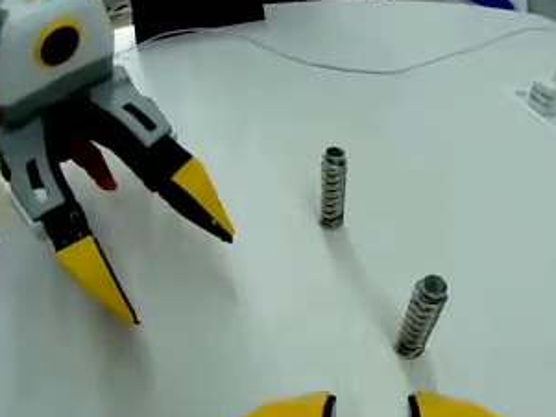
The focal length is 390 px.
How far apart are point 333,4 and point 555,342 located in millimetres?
737

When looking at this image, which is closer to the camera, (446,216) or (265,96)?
(446,216)

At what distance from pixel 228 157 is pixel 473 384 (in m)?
0.25

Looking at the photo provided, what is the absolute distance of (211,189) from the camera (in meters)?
0.21

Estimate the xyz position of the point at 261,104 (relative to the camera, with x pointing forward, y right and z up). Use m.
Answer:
(0.391, -0.020, 0.106)

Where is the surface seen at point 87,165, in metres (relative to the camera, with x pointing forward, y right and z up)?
(0.247, -0.134, 0.029)

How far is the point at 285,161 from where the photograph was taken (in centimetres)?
31.5

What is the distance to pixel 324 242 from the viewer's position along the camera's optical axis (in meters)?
0.25

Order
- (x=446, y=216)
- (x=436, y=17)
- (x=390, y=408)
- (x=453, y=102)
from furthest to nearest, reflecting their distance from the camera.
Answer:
(x=436, y=17) > (x=453, y=102) > (x=446, y=216) > (x=390, y=408)

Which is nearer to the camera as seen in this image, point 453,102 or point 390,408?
point 390,408

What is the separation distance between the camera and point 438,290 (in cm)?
15.1

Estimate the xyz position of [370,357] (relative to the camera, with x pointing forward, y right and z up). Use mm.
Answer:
(188, 45, -78)

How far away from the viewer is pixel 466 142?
330 millimetres

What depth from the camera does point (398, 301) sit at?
0.21 meters

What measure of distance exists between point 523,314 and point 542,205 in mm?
117

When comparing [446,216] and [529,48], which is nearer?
[446,216]

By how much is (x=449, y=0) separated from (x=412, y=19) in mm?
2738

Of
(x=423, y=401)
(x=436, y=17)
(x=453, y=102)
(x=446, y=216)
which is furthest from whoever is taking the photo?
(x=436, y=17)

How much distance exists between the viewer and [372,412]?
0.543ft

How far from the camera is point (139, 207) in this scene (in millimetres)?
283

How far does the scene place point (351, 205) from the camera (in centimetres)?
27.3

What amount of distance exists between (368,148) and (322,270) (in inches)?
5.46

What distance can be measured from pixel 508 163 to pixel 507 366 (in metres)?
0.21
